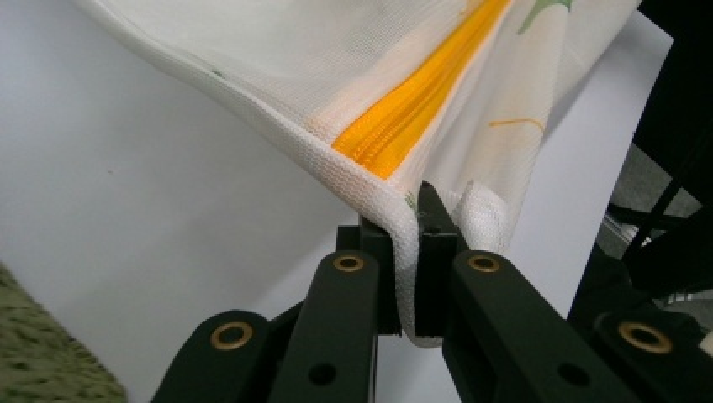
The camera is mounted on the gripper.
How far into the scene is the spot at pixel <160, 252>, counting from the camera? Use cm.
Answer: About 14.0 centimeters.
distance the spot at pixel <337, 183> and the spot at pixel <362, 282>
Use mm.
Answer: About 31 millimeters.
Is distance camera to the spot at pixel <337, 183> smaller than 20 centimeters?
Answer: Yes.
